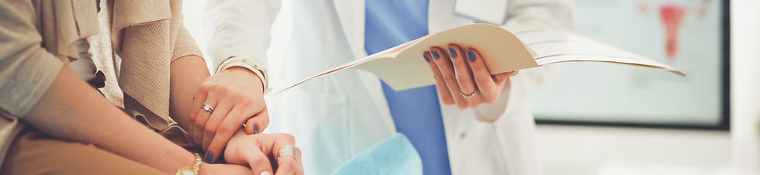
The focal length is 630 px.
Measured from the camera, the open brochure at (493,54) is 67 centimeters away.
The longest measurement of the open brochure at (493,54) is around 43 centimeters.
